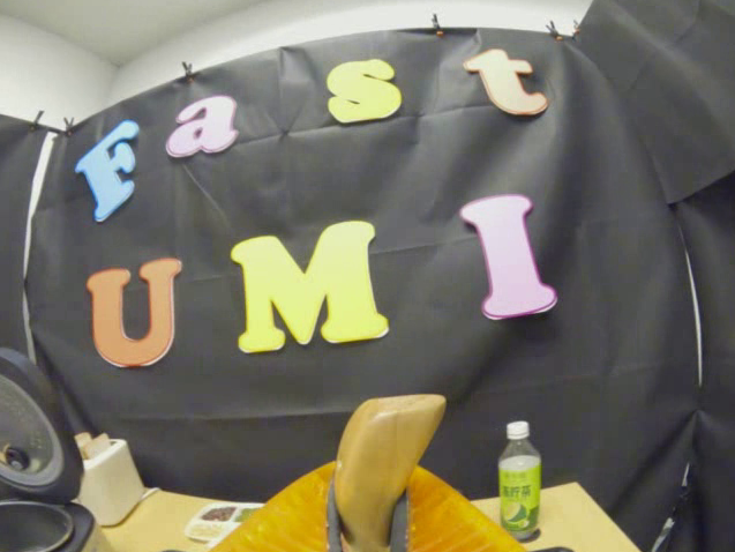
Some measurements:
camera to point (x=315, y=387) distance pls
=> 79.5 cm
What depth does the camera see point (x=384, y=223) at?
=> 86.3 cm
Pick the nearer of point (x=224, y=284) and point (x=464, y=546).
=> Point (x=464, y=546)
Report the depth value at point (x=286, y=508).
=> 8.7 cm
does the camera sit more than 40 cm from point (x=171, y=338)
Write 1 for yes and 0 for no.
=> 1
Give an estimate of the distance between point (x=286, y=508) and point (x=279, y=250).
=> 82.6 cm
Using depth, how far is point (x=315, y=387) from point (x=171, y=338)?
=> 39.5 cm
